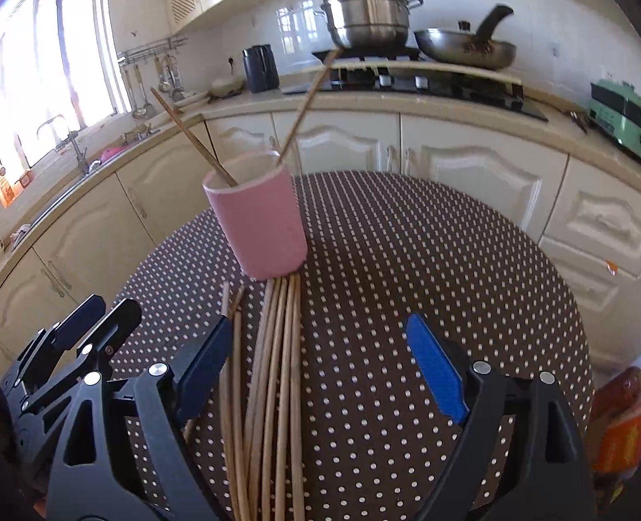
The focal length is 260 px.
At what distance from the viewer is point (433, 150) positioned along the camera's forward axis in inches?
20.14

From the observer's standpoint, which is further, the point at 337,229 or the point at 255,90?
the point at 255,90

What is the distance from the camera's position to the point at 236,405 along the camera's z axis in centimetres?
17.0

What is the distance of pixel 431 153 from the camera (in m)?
0.521

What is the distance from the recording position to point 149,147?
73.3cm

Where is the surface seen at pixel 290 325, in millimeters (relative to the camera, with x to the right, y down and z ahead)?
(-26, 57, 219)

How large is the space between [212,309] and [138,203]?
0.823 metres

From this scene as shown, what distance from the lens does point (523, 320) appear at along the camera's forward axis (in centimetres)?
17.9

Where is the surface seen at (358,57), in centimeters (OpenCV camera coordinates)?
(11.5, -59.6, 57.7)

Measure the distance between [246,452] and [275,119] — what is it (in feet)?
2.650

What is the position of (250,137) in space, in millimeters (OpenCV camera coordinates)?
(-252, -435, 817)

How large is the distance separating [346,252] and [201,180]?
0.950m

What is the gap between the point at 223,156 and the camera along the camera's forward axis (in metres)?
0.981

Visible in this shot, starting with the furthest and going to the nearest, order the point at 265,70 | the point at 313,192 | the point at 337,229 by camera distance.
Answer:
the point at 265,70 → the point at 313,192 → the point at 337,229

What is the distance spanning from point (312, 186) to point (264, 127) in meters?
0.510

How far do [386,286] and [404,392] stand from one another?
0.104 metres

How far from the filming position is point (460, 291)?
0.717 ft

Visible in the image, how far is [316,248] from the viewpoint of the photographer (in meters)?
0.290

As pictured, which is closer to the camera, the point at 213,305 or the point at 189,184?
the point at 213,305

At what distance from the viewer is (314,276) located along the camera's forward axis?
0.262 meters

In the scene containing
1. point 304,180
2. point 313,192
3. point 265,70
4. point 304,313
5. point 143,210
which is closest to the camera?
point 304,313

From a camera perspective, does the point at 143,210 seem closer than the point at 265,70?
Yes

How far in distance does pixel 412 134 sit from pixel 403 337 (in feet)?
1.617
